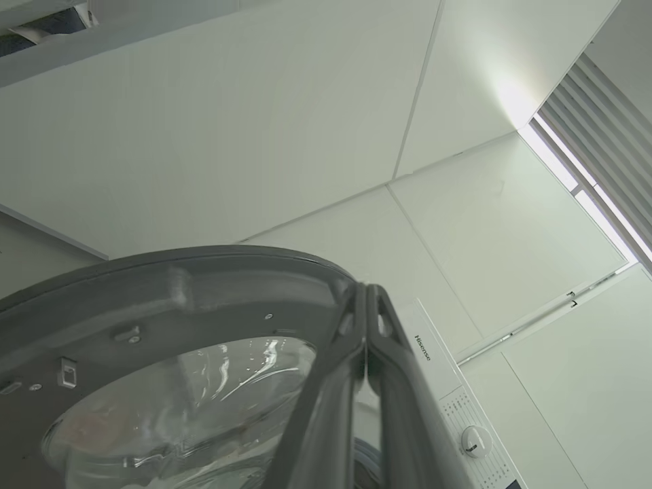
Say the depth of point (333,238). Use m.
1.20 m or so.
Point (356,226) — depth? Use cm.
That's 121 cm.
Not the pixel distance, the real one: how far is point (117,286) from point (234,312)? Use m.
My estimate is 0.08 m.
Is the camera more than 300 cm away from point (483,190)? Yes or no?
No
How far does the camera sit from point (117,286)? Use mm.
Roughly 223 mm from the viewpoint.
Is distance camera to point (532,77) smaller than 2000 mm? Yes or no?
Yes
